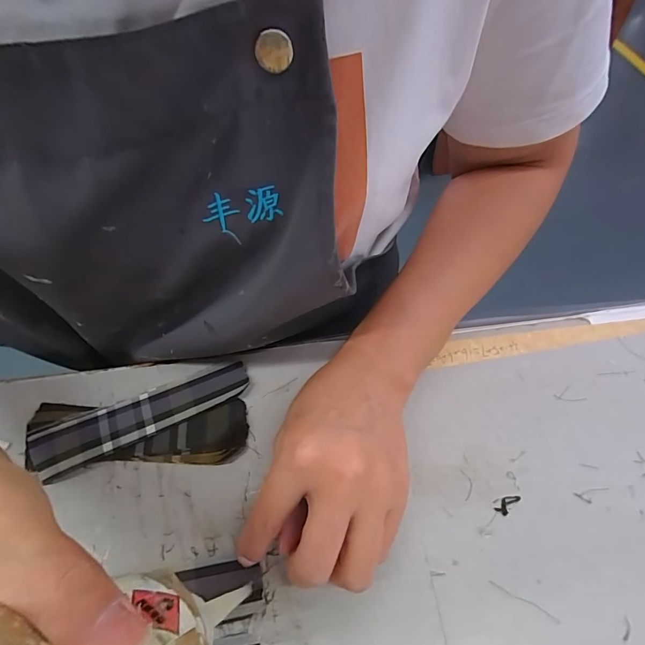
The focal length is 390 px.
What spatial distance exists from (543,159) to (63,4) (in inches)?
11.05

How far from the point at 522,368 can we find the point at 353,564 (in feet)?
0.56

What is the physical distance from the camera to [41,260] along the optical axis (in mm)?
187

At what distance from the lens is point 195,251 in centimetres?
20.4

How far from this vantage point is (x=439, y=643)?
197 millimetres

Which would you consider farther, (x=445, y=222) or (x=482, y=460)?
(x=445, y=222)

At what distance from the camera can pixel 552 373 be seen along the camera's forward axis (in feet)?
0.87

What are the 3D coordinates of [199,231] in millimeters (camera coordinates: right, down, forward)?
(-62, -46, 196)

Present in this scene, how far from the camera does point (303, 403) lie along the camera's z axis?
0.709 feet

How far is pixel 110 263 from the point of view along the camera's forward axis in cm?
19.6

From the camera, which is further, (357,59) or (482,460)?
(482,460)

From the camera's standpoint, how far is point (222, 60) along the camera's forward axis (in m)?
0.15

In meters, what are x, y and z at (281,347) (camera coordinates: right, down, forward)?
(-0.031, 0.019, 0.295)

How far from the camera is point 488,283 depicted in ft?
0.90

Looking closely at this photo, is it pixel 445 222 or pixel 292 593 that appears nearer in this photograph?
pixel 292 593

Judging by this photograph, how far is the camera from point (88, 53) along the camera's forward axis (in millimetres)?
129

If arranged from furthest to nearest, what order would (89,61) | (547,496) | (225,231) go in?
(547,496)
(225,231)
(89,61)

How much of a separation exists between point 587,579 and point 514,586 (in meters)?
0.04

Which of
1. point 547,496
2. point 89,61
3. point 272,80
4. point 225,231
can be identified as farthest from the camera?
point 547,496

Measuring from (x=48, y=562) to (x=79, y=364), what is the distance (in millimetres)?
244

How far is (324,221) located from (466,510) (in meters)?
0.18

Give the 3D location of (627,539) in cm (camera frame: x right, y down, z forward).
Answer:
(17.0, 12.1, 21.7)

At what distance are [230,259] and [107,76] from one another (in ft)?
0.31
